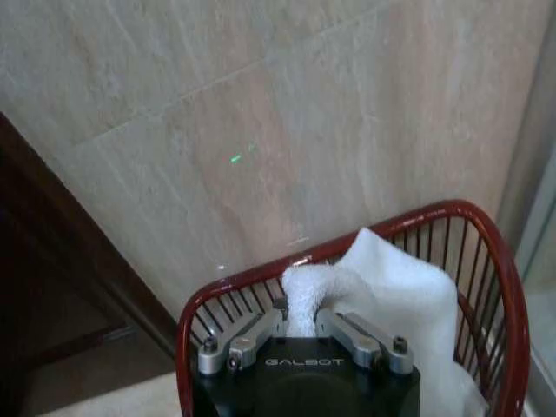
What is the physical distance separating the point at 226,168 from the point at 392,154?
0.188 m

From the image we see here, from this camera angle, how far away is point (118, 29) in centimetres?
24.1

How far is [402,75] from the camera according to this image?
27.7 centimetres

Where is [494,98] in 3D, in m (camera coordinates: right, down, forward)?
(0.218, -0.088, 0.292)

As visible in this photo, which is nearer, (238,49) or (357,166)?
(238,49)

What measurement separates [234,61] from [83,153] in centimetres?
18.3

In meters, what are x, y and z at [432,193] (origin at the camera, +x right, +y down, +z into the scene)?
(0.185, -0.018, 0.351)

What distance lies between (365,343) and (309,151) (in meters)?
0.207

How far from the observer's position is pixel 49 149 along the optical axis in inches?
11.70

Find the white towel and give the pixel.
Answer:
[394,300]

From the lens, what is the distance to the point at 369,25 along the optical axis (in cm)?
25.3

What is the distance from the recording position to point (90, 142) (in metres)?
0.296

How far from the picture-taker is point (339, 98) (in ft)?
0.938

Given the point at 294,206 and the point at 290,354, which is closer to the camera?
the point at 290,354

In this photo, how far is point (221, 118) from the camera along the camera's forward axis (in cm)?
29.0

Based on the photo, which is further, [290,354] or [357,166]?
[357,166]

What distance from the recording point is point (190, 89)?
274mm

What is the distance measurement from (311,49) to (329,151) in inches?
3.40
